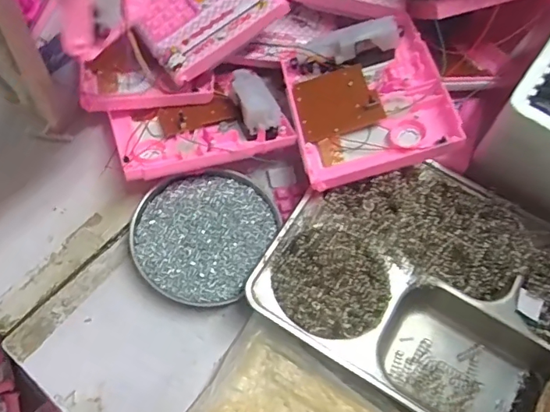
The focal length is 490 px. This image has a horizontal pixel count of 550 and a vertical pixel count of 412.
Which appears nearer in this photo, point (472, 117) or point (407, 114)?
point (407, 114)

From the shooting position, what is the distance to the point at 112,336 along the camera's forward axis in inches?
16.56

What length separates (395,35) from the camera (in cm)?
48.3

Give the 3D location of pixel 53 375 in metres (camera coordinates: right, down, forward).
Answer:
(-0.185, 0.142, 0.396)

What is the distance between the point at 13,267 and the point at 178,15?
28.6 cm

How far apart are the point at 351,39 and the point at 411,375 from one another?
307 millimetres

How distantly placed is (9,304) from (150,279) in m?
0.124

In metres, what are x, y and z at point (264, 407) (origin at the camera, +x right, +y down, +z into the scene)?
(-0.008, 0.158, 0.379)

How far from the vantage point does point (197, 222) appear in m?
0.446

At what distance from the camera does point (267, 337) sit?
0.406 metres

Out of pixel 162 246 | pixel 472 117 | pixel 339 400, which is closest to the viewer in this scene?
pixel 339 400

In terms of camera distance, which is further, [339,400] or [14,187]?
[14,187]

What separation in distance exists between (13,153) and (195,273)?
238 mm

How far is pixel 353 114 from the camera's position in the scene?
1.525 ft

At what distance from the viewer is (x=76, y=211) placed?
0.462m

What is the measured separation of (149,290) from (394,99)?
0.945ft

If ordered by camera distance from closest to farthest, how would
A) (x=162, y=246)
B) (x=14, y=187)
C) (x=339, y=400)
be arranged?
(x=339, y=400) → (x=162, y=246) → (x=14, y=187)

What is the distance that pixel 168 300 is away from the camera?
0.441m

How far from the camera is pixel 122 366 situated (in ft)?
1.344

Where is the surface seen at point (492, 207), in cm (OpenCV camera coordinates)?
(19.8, 0.2, 46.4)

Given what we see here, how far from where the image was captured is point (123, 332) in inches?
16.66

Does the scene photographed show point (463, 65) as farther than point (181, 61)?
Yes

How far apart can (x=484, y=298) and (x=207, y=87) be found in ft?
1.081
